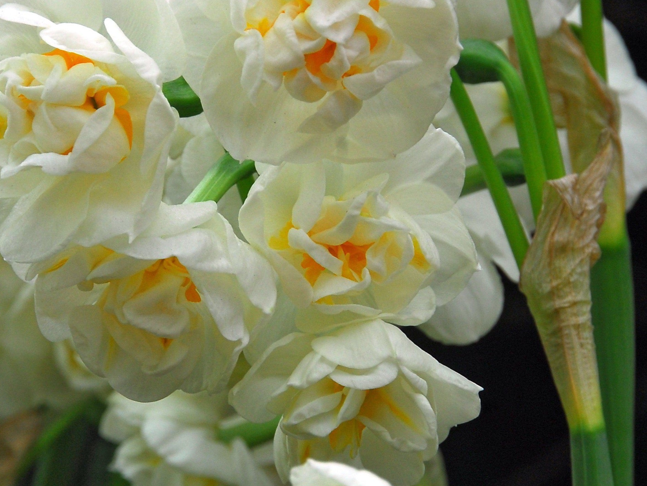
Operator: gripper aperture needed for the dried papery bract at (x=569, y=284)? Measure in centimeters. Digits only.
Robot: 1.0
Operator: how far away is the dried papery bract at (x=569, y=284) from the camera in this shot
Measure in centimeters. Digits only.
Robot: 24.7
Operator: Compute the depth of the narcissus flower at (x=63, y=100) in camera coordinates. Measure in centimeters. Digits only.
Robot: 21.5
